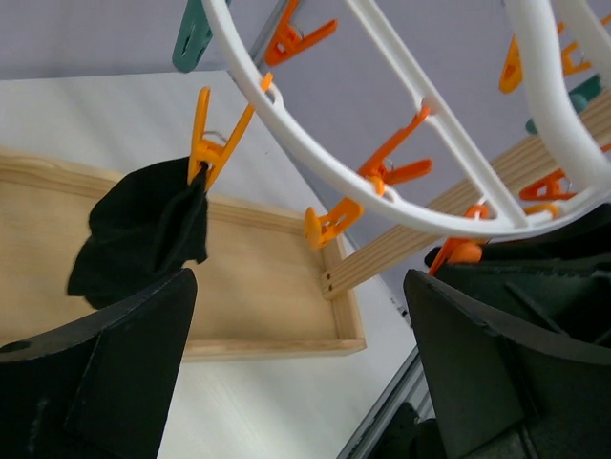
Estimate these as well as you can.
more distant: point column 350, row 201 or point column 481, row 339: point column 350, row 201
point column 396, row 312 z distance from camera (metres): 0.752
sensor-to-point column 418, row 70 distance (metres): 0.206
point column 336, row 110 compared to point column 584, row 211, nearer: point column 584, row 211
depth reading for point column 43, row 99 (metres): 0.533
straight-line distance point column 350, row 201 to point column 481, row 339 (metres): 0.134
